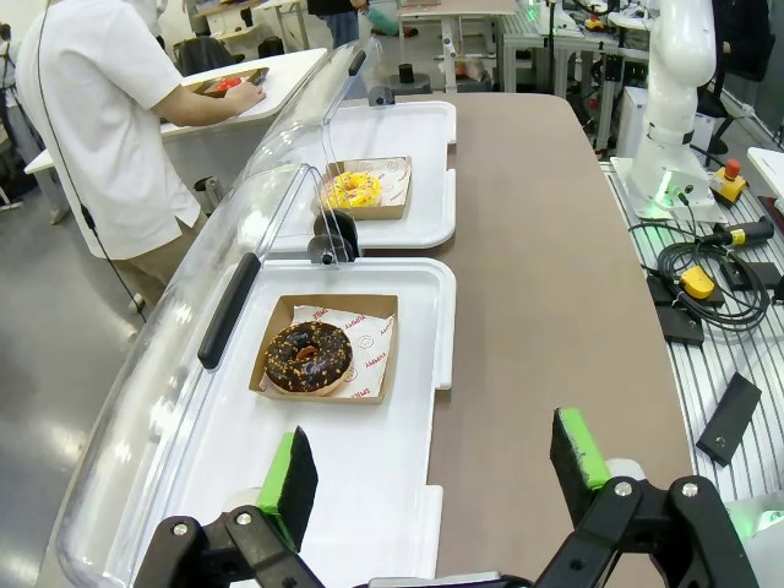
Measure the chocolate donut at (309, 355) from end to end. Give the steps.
Physical size: about 8.9 cm
Edge pixels: (268, 355), (352, 360)
Size in the image = sqrt((352 - 268)^2 + (360 - 355)^2) = 84 px
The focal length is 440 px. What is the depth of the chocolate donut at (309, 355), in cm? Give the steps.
Depth = focal length * physical size / size in the image = 440 * 8.9 / 84 = 46.6 cm
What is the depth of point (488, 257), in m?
0.567
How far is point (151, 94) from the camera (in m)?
0.671
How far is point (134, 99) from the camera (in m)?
0.705
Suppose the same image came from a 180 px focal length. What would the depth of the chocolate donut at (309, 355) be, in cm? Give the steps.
Depth = focal length * physical size / size in the image = 180 * 8.9 / 84 = 19.1 cm
